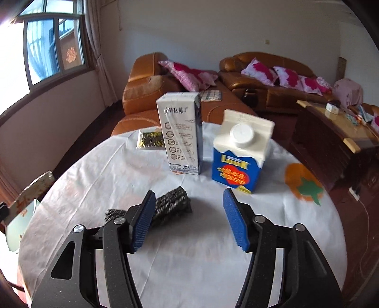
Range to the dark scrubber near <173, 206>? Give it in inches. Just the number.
6.6
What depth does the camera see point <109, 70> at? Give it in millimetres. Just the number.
1996
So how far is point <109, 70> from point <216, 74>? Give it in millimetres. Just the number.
1852
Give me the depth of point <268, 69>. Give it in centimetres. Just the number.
166.8
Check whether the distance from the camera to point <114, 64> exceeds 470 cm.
nope
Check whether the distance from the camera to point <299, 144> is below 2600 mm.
yep
